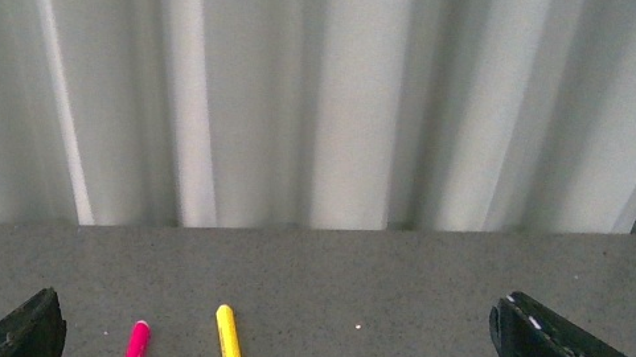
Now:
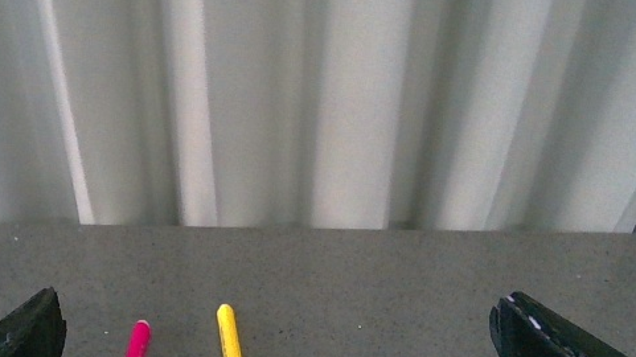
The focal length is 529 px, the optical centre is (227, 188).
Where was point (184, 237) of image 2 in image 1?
[183, 238]
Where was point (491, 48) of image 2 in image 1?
[489, 49]
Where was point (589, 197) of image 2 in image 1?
[587, 198]
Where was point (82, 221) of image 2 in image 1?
[81, 222]
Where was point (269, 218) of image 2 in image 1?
[268, 219]
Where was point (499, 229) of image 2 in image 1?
[497, 230]
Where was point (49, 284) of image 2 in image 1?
[49, 285]
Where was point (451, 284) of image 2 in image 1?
[450, 285]
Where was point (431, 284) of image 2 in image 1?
[430, 285]
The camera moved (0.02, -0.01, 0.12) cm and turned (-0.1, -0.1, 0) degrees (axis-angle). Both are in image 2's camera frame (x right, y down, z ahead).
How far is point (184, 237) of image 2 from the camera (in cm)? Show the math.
Match in image 1: (183, 238)
Lens distortion: small
Without the rotation = (183, 238) rotated by (0.1, 0.1, 0) degrees = (184, 237)
Disparity in x = 184 - 184 = 0 px, too small to triangulate
Depth by eye ~ 63.7 cm
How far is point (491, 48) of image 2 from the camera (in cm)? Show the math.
Match in image 1: (489, 49)
Lens distortion: small
Without the rotation = (489, 49) rotated by (0.1, 0.1, 0) degrees = (490, 48)
Disparity in x = 490 - 491 = -1 px, too small to triangulate
Depth by eye ~ 53.2 cm
